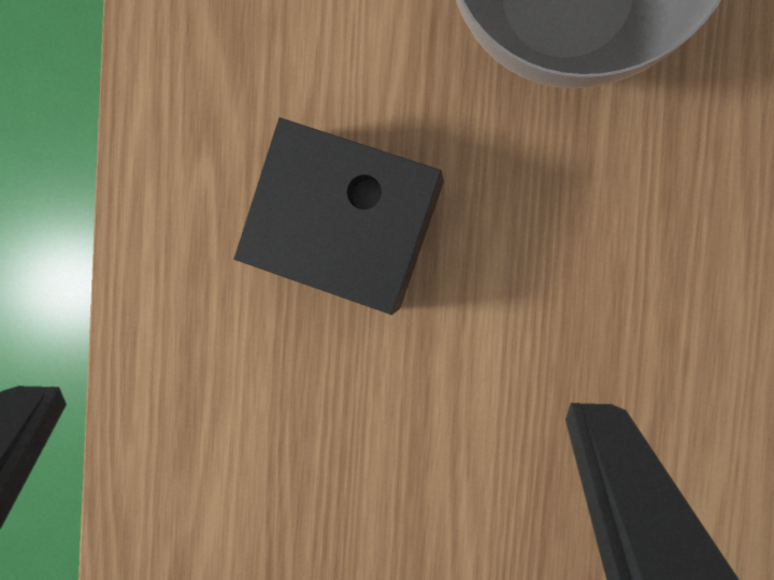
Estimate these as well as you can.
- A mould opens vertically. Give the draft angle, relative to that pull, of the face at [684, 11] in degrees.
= 23
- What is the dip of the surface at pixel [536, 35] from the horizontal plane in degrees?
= 0
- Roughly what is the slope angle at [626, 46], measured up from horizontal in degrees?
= 47
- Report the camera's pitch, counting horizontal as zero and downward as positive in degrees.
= 83
